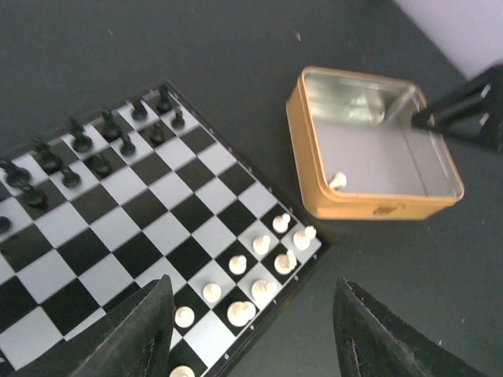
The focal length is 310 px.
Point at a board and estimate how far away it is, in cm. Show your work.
Position in the image: (181, 206)
Endpoints: (9, 230), (299, 230)
Size in the image = 299 − 9 = 290 px
Actual size ≈ 26.2 cm
Distance = focal length × actual size / size in the image = 310 × 26.2 / 290 = 28.0 cm
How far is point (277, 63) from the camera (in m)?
0.465
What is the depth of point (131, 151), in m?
0.314
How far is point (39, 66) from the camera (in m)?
0.356
